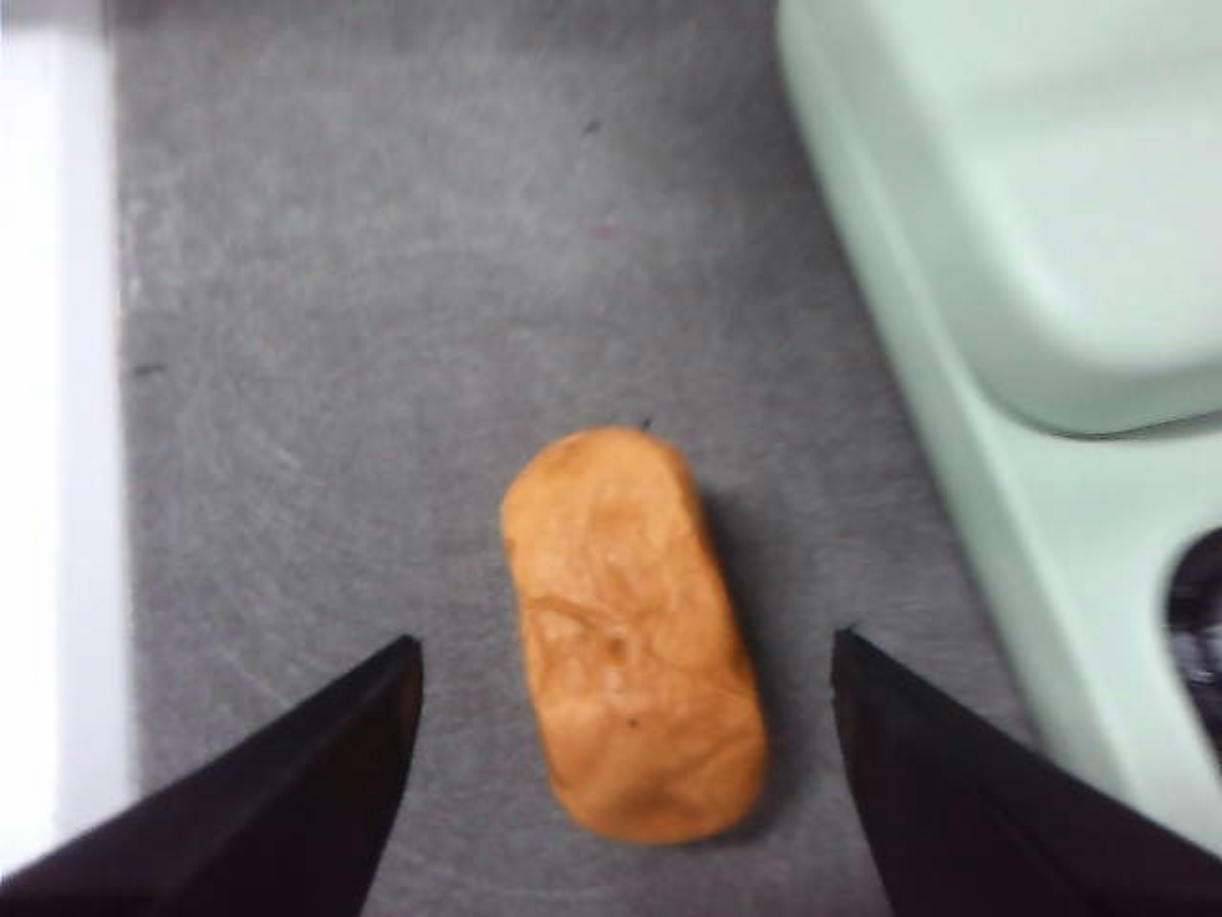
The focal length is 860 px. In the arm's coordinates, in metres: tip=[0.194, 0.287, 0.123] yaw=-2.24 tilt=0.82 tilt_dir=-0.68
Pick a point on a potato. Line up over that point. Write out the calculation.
Potato: pixel (638, 667)
Where the gripper would land: (624, 724)
Offset right in the image: about 0.003 m
Offset up in the image: about 0.011 m
Image right, in the arm's axes = (cos(yaw), sin(yaw)) = (cos(-2.24), sin(-2.24)) = (-0.620, -0.784)
Image up, in the arm's axes = (-sin(yaw), cos(yaw)) = (0.784, -0.620)
Move = offset right * image right + offset up * image up = 0.003 * (-0.620, -0.784) + 0.011 * (0.784, -0.620) = (0.007, -0.009) m
Target = tip + move = (0.194, 0.287) + (0.007, -0.009) = (0.201, 0.278) m
Length of the move = sqrt(0.007^2 + (-0.009)^2) = 0.011 m
Lined up before moving (within 0.02 m)? 0.011 < 0.02, so yes
